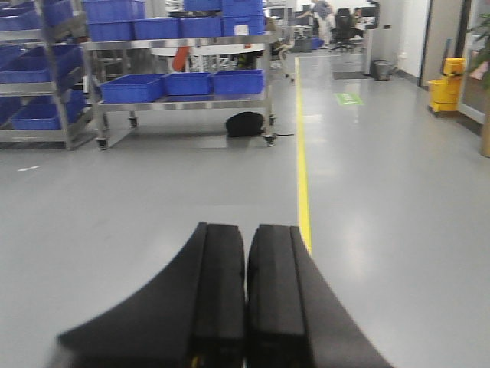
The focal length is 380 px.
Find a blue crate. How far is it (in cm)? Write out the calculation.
Location: (133, 88)
Opposite edges: (101, 89), (164, 87)
Span in pixels = sqrt((164 - 101)^2 + (89 - 87)^2) = 63 px
Actual span ≈ 53.7 cm
Distance = focal length * actual span / span in pixels = 380 * 53.7 / 63 = 323.9 cm
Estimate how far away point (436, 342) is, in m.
1.182
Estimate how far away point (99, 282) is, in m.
1.546
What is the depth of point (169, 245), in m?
1.769
